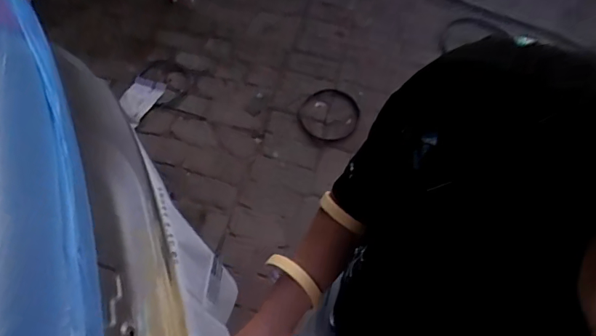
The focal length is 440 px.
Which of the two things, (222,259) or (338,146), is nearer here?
(222,259)

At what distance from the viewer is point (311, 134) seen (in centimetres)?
187.2

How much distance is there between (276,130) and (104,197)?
1.23 m

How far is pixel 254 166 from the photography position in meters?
1.77

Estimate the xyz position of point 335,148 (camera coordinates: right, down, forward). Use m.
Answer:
(0.159, -0.082, 1.868)

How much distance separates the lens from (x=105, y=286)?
2.007 feet

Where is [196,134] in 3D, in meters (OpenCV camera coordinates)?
(-0.416, -0.139, 1.804)

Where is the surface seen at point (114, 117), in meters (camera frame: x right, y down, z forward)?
(-0.340, -0.094, 0.815)

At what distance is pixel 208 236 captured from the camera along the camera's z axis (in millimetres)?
1608

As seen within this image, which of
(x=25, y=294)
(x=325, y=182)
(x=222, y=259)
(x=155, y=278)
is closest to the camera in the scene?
(x=25, y=294)

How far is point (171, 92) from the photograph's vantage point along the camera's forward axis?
188.5cm

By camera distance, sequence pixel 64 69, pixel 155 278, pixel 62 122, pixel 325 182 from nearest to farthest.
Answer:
1. pixel 62 122
2. pixel 155 278
3. pixel 64 69
4. pixel 325 182

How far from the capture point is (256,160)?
178.0cm

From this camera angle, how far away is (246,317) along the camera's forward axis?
4.872ft

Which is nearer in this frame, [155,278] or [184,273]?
[155,278]

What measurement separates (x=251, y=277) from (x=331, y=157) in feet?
1.92

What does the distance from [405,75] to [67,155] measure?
7.287ft

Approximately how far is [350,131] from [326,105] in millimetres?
163

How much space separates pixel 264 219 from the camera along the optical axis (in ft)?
5.44

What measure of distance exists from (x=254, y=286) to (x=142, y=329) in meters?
0.93

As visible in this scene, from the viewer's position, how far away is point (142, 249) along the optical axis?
0.69m

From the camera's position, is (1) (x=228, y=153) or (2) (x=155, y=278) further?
(1) (x=228, y=153)

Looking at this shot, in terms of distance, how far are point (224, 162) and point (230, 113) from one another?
245 mm
